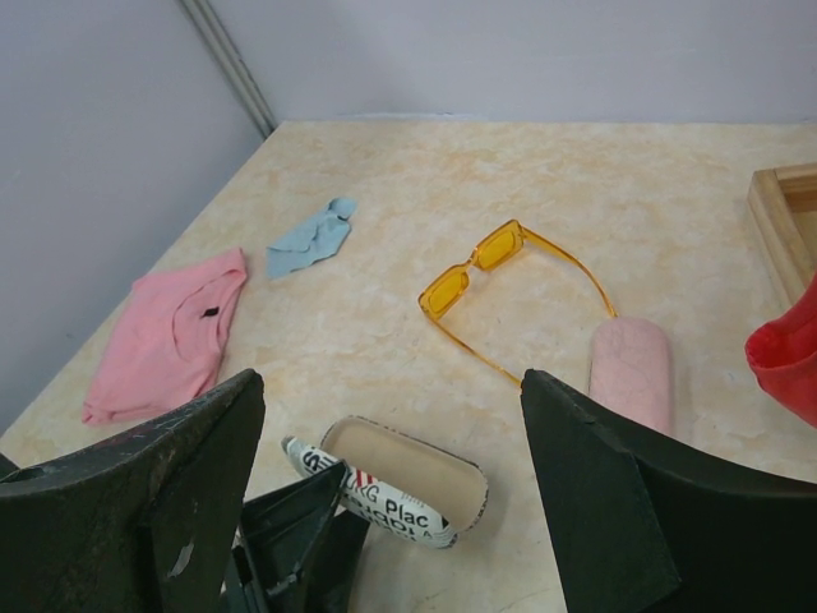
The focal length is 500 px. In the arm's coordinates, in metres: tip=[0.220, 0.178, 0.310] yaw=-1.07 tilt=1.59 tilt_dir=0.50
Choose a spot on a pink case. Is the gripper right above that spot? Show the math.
Pink case: at (631, 367)
Going straight down, the gripper lands at: (523, 594)
Offset right in the image ≈ 0.115 m
Offset up in the image ≈ 0.150 m
Image right, in the arm's axes = (cos(yaw), sin(yaw)) = (cos(-1.07), sin(-1.07)) = (0.480, -0.877)
Image up, in the arm's axes = (-sin(yaw), cos(yaw)) = (0.877, 0.480)
Move = offset right × image right + offset up × image up = 0.115 × (0.480, -0.877) + 0.150 × (0.877, 0.480) = (0.187, -0.029) m
New position = tip + move = (0.220, 0.178) + (0.187, -0.029) = (0.407, 0.149) m
Distance to move = √(0.187² + (-0.029)²) = 0.189 m
Lined up (within 0.02 m)? 0.189 ≥ 0.02, so no
